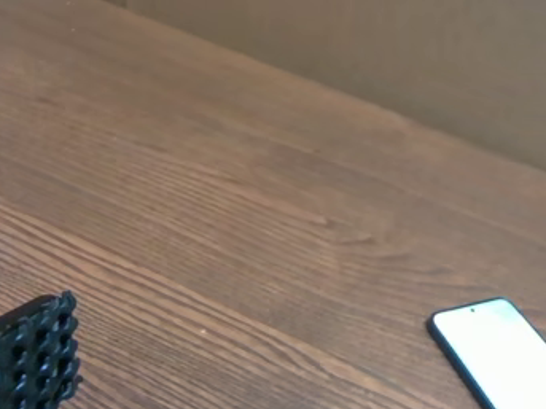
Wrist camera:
> What's the planar correction from the current tool axis to the phone at (530, 392)?
Options: 124 millimeters right / 192 millimeters up | 124 millimeters left / 192 millimeters down | 124 millimeters left / 192 millimeters up | 124 millimeters right / 192 millimeters down
124 millimeters right / 192 millimeters down
> How far must you still advance to be level with the phone at (530, 392)?
Options: 481 millimeters | 208 millimeters | 316 millimeters | 137 millimeters
137 millimeters
